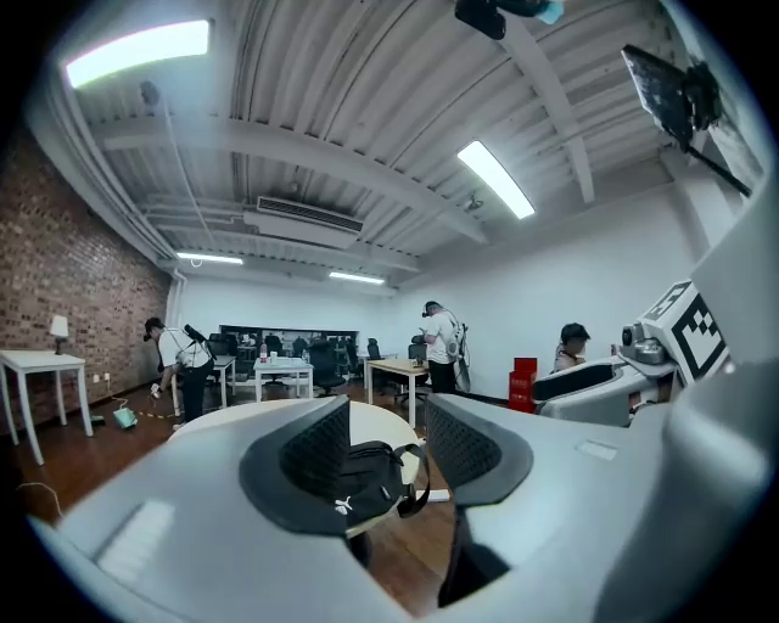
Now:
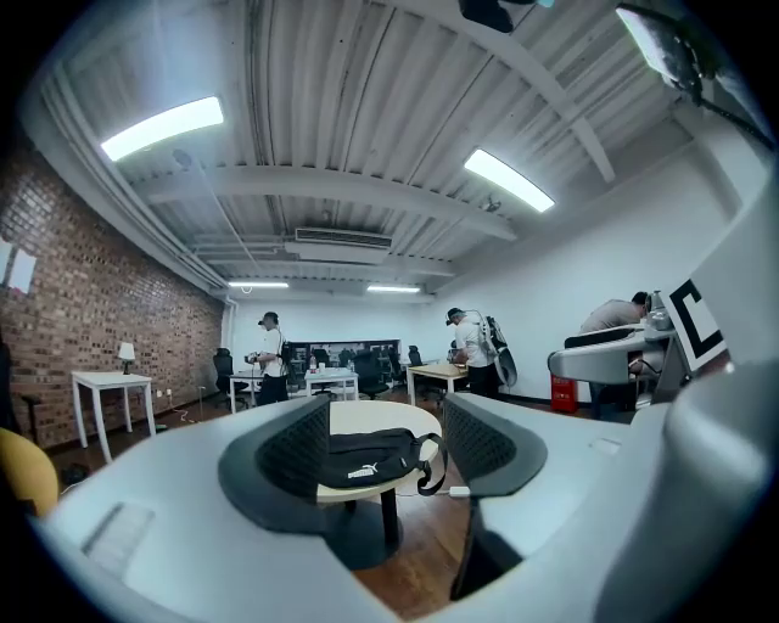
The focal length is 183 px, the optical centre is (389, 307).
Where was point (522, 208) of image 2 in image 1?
[502, 212]
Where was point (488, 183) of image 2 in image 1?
[476, 178]
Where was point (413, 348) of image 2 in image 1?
[372, 341]
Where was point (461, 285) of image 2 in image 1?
[427, 281]
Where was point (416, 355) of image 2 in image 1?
[375, 349]
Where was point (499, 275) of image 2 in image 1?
[466, 276]
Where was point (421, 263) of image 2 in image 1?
[389, 254]
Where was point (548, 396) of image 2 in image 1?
[506, 396]
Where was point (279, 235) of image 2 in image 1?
[239, 202]
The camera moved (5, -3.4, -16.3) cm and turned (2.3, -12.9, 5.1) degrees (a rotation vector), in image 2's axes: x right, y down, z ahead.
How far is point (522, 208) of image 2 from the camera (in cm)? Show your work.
In image 1: (502, 212)
Lens distortion: too large to triangulate
Estimated depth ≈ 223.9 cm
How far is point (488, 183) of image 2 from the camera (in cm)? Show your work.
In image 1: (476, 178)
Lens distortion: too large to triangulate
Estimated depth ≈ 185.5 cm
